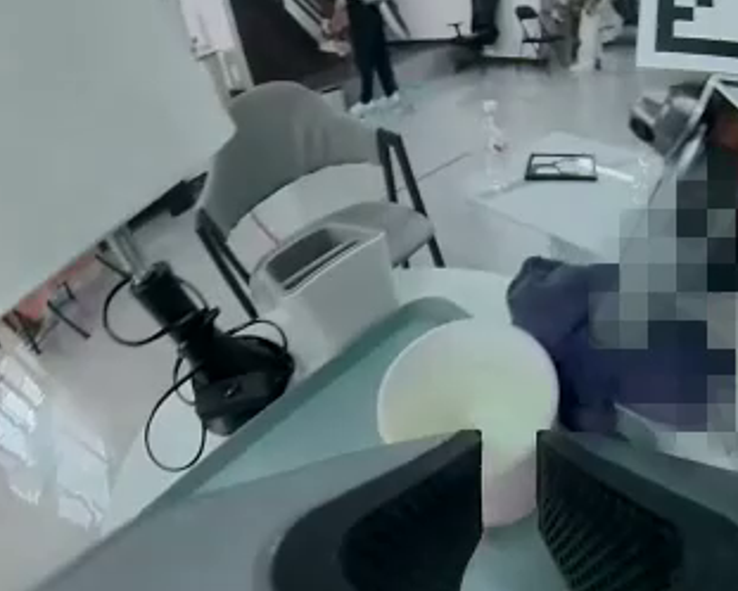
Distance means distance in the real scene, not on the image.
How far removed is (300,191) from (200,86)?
225.7 cm

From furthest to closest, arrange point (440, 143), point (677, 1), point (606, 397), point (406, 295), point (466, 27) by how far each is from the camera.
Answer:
point (466, 27) > point (440, 143) > point (406, 295) > point (606, 397) > point (677, 1)

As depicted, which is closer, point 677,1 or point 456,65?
point 677,1

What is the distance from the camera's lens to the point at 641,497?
0.054 metres

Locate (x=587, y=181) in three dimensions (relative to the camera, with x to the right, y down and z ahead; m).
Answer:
(0.555, -0.303, 0.788)

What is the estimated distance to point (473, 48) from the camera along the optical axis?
4.037 metres

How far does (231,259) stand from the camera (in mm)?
936

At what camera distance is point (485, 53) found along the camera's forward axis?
4.010 m

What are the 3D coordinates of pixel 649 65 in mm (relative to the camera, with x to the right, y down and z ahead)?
(102, -92, 93)

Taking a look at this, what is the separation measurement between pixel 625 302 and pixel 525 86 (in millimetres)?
3865

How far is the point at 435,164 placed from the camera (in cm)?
217.0

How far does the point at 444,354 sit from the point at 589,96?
350.4 cm

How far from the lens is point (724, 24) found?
0.230 feet

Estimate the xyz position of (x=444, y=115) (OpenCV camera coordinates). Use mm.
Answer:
(580, -1579, 2888)

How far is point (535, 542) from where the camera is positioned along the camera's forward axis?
16.7cm

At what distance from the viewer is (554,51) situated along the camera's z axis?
3373 millimetres

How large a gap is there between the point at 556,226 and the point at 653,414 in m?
0.683

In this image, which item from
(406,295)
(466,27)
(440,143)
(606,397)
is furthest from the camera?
(466,27)

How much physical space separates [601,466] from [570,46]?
489.1 centimetres

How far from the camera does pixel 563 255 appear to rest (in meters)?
0.737

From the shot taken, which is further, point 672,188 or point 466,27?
point 466,27

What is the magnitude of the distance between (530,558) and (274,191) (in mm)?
1006

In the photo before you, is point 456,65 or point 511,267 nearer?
point 511,267
